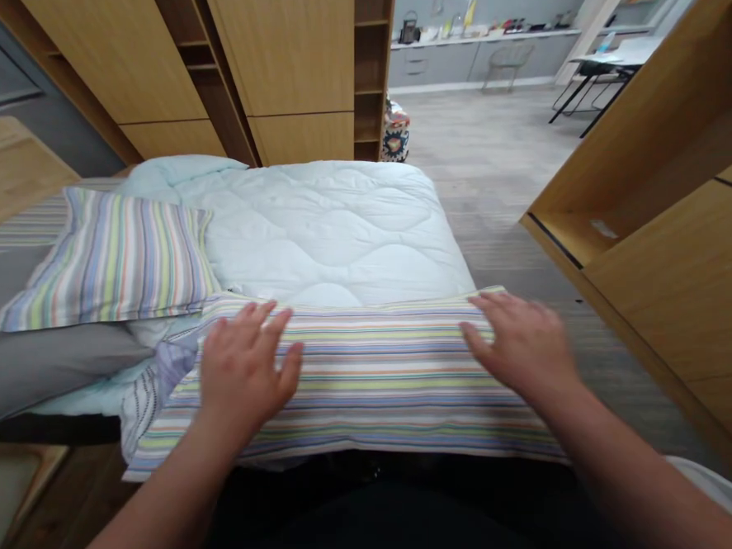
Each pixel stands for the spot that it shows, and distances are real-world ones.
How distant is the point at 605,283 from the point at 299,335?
1.399 meters

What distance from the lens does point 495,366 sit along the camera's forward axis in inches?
12.74

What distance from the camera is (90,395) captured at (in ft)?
1.460

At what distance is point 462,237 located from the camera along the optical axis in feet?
5.376

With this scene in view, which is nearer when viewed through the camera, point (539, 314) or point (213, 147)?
point (539, 314)

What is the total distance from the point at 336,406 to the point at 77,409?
0.550m

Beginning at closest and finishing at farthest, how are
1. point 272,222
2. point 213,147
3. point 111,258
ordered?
point 111,258, point 272,222, point 213,147

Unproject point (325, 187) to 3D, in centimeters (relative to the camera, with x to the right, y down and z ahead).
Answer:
(-18.9, -52.2, 116.0)

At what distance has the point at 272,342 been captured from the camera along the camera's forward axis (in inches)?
10.35

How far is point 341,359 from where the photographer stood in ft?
1.320

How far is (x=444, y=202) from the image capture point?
196.1 cm

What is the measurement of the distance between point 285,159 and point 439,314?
181.2cm

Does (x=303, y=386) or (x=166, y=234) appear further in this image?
(x=166, y=234)

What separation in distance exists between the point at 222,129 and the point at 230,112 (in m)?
0.147

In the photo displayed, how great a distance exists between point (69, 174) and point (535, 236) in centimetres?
259.8

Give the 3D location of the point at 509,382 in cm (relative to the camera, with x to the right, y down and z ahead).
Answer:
(16.2, 16.4, 31.3)

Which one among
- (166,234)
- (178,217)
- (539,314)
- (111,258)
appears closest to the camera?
(539,314)

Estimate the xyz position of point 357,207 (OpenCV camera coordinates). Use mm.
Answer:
(-42, -357, 1047)

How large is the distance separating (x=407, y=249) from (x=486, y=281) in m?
0.727

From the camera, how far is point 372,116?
1.743 m

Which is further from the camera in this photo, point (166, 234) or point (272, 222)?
point (272, 222)

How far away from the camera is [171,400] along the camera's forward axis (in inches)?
15.60

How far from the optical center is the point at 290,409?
1.241ft
